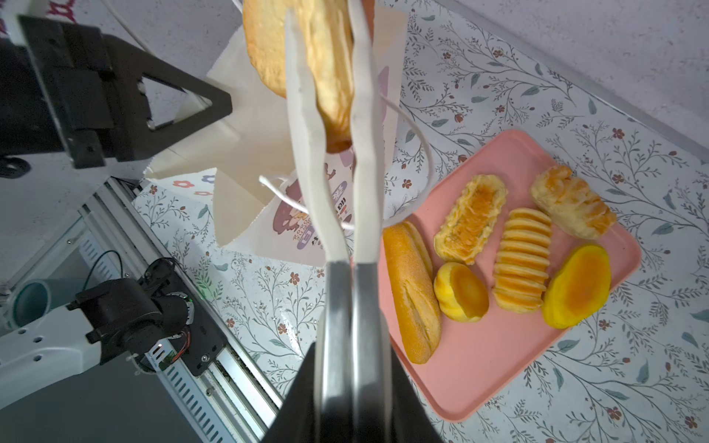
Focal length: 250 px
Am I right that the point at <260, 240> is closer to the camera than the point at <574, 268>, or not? Yes
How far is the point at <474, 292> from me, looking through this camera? The camera is 34.6 cm from the point at <474, 292>.
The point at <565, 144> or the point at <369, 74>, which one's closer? The point at <369, 74> is closer to the camera.
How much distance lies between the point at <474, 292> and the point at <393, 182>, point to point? Around 20.8 cm.
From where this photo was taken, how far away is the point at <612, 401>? Estimated at 34.0 cm.
